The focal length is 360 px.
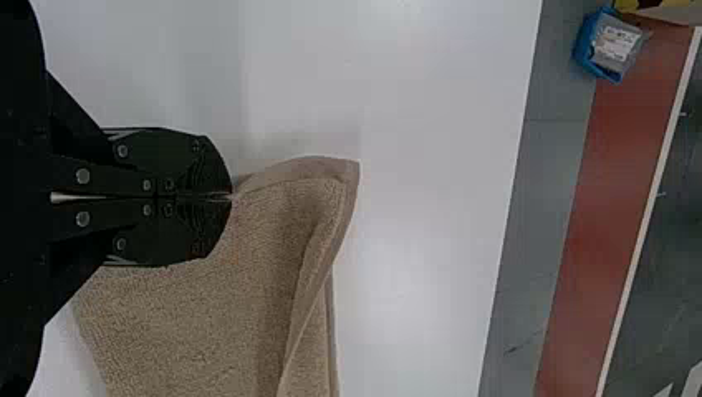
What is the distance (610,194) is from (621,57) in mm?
844

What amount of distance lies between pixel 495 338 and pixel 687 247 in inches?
87.53

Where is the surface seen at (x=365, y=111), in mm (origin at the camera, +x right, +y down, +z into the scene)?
(10, -60, 252)

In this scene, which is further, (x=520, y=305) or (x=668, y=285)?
(x=668, y=285)

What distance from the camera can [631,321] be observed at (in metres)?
2.689

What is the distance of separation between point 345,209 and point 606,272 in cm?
265.3

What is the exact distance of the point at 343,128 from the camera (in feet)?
0.815

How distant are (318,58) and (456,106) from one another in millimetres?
122

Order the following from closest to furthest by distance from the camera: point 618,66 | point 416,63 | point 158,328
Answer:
point 158,328, point 416,63, point 618,66

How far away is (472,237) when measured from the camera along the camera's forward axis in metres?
0.336

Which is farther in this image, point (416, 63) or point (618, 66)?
point (618, 66)

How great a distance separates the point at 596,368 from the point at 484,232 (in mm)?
3063

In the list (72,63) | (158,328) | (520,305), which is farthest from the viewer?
(520,305)

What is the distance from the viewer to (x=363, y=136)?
257 mm

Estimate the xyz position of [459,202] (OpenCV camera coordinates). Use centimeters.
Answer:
(9.6, 0.5, 31.7)

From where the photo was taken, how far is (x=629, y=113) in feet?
6.274

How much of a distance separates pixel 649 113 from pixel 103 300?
263.6 cm

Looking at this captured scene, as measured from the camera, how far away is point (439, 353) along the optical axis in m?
0.359

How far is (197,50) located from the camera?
196 mm

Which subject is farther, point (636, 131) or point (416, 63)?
point (636, 131)

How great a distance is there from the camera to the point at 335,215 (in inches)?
9.44

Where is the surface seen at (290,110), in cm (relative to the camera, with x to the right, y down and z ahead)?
(-3.9, -5.6, 22.8)

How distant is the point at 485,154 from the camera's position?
1.038ft
